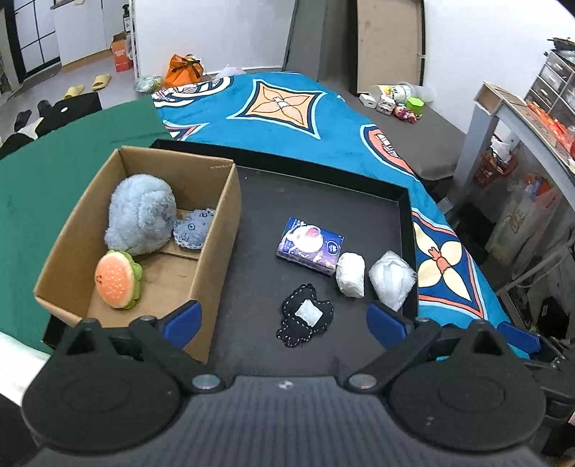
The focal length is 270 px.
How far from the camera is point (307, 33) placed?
3.943 ft

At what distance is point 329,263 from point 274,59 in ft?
5.47

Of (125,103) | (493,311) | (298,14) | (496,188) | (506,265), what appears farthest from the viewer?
(298,14)

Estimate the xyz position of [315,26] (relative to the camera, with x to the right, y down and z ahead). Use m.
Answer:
(0.168, -1.167, 1.120)

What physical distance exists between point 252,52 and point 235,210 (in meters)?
1.54

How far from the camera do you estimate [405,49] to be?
683 mm

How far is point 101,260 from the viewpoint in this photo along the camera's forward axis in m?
0.23

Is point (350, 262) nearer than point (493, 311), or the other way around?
point (350, 262)

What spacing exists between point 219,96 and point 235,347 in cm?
51.0

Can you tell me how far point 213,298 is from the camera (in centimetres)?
23.9

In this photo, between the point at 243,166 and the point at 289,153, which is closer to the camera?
the point at 243,166

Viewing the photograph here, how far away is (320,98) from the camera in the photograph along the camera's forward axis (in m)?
0.56

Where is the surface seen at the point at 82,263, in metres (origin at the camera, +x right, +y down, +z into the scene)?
(-0.219, 0.026, 0.230)

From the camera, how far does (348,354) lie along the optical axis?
10.96 inches

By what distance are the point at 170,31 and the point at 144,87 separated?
13.61 inches

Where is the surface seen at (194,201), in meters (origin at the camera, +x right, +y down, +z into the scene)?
(-0.112, -0.047, 0.320)

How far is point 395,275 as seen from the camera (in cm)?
28.9

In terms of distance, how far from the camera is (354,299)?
315 mm

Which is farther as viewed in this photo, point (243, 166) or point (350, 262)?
point (243, 166)

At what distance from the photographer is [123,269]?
0.766 feet

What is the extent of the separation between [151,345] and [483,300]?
0.45 m

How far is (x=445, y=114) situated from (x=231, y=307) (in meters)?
0.95

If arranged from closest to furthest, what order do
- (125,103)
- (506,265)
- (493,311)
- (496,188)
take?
(493,311) < (125,103) < (506,265) < (496,188)
